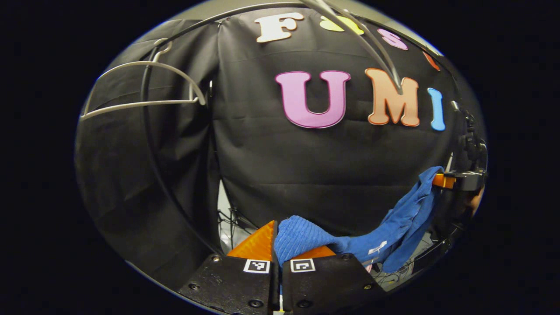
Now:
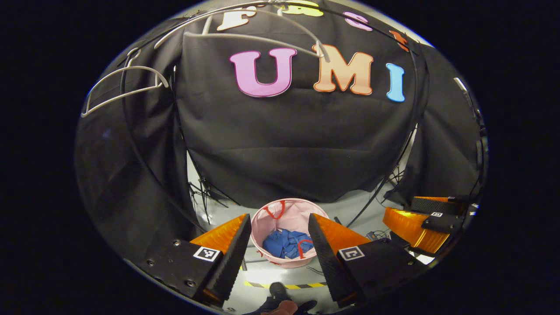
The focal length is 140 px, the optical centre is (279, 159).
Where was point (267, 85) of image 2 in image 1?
[318, 115]
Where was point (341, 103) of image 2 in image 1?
[391, 136]
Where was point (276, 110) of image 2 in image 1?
[327, 144]
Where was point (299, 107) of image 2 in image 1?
[351, 142]
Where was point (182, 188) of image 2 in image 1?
[209, 217]
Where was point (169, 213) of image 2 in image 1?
[191, 241]
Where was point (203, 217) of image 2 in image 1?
[227, 243]
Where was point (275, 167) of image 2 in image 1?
[317, 204]
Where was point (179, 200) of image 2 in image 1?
[204, 229]
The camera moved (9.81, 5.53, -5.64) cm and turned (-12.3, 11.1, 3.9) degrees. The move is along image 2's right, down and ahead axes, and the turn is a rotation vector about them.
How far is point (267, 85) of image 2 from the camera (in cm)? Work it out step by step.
Same point in image 1: (318, 115)
Lens distortion: too large to triangulate
Depth ~ 55.2 cm
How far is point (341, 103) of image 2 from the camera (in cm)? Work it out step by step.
Same point in image 1: (391, 136)
Lens distortion: too large to triangulate
Depth ~ 58.1 cm
